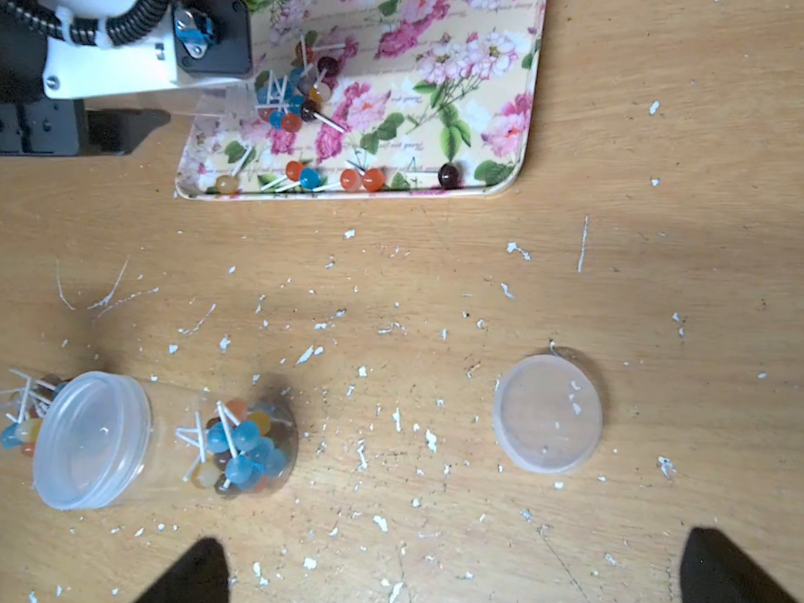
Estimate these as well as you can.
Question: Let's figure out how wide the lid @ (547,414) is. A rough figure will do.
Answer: 56 mm

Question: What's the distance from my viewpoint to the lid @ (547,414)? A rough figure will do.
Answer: 266 mm

